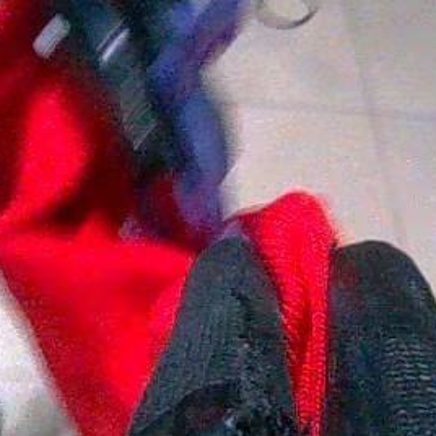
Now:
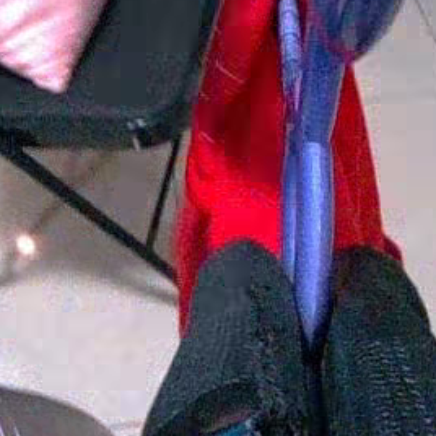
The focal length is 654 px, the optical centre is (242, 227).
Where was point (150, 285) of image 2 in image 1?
hidden
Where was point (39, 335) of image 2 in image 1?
out of view
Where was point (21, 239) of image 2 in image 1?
out of view
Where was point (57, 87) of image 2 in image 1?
out of view
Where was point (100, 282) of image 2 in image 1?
out of view
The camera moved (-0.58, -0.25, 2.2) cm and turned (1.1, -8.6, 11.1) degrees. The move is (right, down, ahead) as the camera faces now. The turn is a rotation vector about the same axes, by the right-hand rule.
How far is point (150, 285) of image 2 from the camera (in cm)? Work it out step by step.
In image 1: hidden, so can't triangulate
Estimated depth ≈ 105.4 cm
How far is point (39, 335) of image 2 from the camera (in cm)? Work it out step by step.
In image 1: out of view, so can't triangulate
Estimated depth ≈ 102.4 cm
